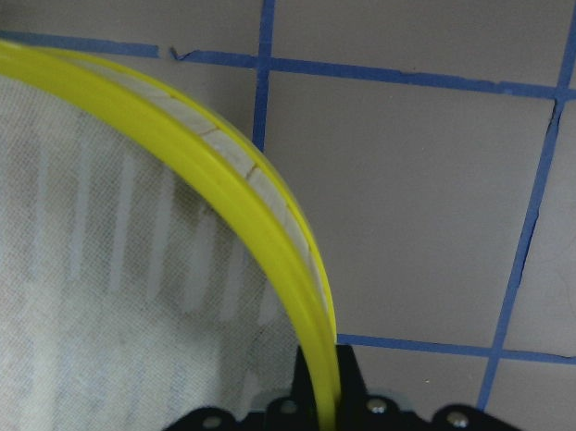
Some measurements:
Depth of the point at (293, 107) from the viewer, in inches?
Answer: The depth is 13.7 in.
Distance from camera: which is greater, the point at (86, 312) or the point at (542, 379)?
Answer: The point at (542, 379), it's more distant.
Say the depth of the point at (264, 350). Answer in inches.
Answer: 6.9 in or so.
